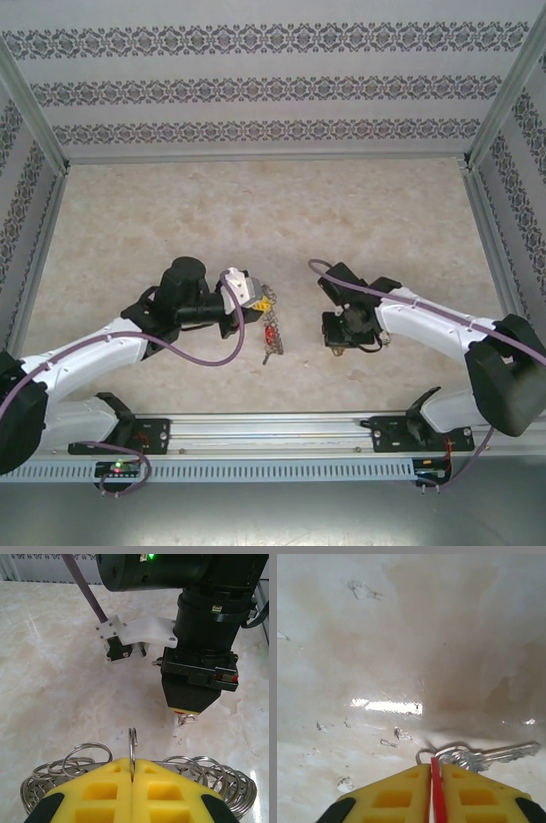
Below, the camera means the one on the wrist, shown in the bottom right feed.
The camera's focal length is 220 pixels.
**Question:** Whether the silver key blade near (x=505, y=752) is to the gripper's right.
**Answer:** Yes

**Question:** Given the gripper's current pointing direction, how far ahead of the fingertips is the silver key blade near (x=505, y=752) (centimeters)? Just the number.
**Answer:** 1.8

